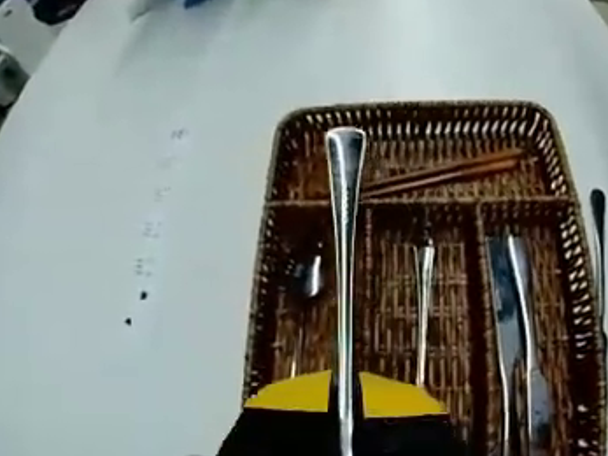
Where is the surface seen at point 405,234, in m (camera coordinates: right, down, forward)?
(0.085, 0.006, 0.302)

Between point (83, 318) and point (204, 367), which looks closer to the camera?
point (204, 367)

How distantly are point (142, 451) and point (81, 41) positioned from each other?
2.654ft

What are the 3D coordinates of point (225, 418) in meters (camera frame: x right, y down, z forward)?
(-0.071, 0.164, 0.286)

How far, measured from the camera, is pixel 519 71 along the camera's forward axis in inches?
13.68

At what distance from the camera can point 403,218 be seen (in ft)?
0.946

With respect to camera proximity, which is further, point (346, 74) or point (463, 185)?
point (346, 74)

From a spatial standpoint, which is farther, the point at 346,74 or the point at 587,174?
the point at 346,74

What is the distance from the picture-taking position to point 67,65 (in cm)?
62.3

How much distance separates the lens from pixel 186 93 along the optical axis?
45.7cm

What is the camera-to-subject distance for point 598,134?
0.293m

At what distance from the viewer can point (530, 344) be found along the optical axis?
0.788ft

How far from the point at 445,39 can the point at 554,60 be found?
5.66 inches

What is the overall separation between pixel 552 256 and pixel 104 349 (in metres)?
0.442

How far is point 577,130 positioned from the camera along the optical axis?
302 mm

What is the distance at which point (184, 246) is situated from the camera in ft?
1.186

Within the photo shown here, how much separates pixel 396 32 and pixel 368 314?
34.9 centimetres

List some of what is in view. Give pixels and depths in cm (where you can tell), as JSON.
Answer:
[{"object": "fork", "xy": [424, 311], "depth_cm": 26.9}, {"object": "long white table", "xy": [100, 265], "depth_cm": 38.2}, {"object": "long shiny metal utensil", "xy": [346, 265]}, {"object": "spoon", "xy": [304, 279], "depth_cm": 30.7}, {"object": "brown wicker tray", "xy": [279, 248], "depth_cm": 30.9}]
